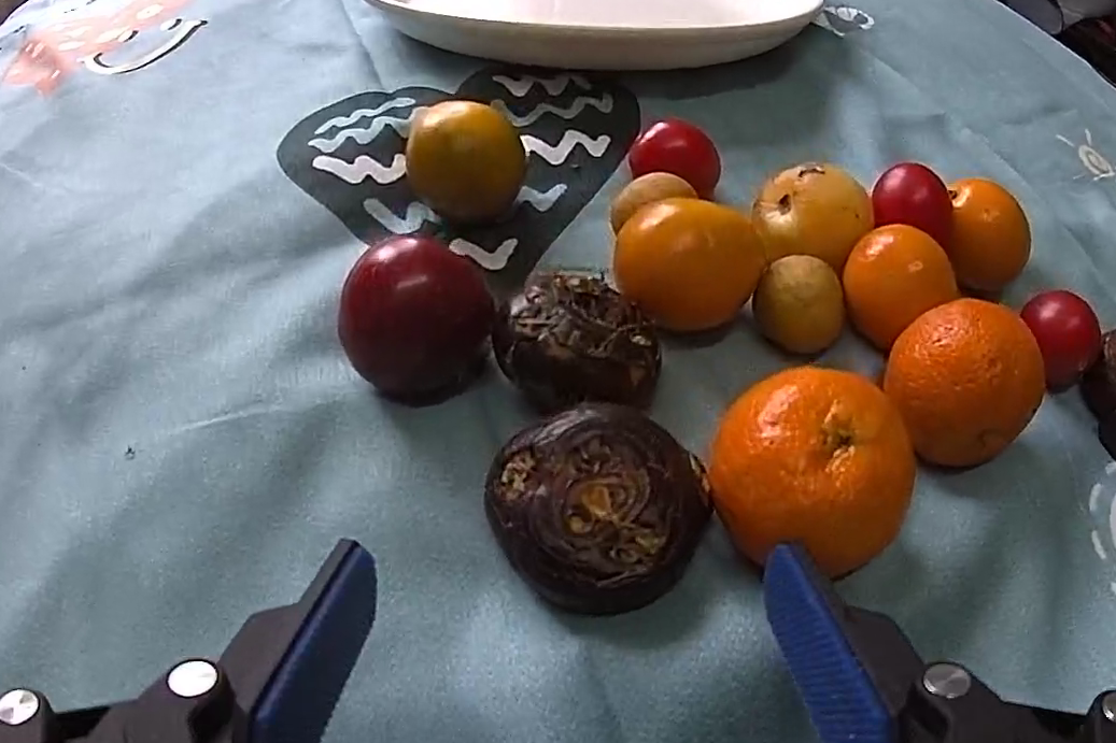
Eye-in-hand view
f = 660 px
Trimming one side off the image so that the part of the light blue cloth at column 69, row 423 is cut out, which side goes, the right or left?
Left
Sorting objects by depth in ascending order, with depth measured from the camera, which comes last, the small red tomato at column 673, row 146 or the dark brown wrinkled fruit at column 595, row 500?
The small red tomato
